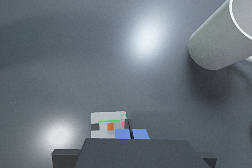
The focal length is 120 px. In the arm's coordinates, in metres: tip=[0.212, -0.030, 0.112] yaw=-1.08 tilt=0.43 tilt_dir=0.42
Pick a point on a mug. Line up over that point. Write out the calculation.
Mug: at (227, 35)
Going straight down, the gripper lands at: (124, 123)
Error right in the picture ≈ 0.117 m
Error up in the picture ≈ 0.111 m
Picture right, in the arm's axes = (cos(yaw), sin(yaw)) = (cos(-1.08), sin(-1.08)) = (0.471, -0.882)
Picture up, in the arm's axes = (-sin(yaw), cos(yaw)) = (0.882, 0.471)
Move = error right * picture right + error up * picture up = 0.117 * (0.471, -0.882) + 0.111 * (0.882, 0.471) = (0.153, -0.051) m
Goal = tip + move = (0.212, -0.030) + (0.153, -0.051) = (0.365, -0.081) m
Distance to move = sqrt(0.153^2 + (-0.051)^2) = 0.161 m
Lined up already (within 0.02 m)? 0.161 >= 0.02, so no
